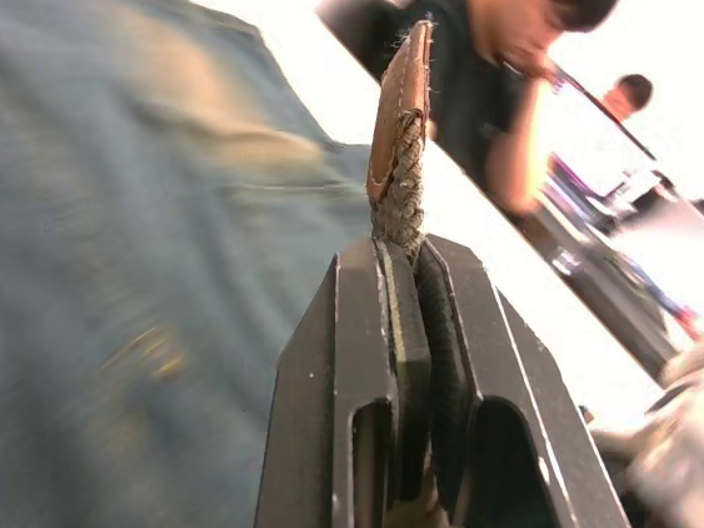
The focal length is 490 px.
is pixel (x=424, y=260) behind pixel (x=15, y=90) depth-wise Nope.
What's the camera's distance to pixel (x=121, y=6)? 0.353 meters.
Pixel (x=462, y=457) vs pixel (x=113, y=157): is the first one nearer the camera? Yep.
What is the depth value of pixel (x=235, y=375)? 0.206 meters.
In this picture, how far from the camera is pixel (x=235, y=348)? 0.216 meters.
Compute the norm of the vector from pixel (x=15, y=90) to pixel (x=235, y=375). 0.164 meters.
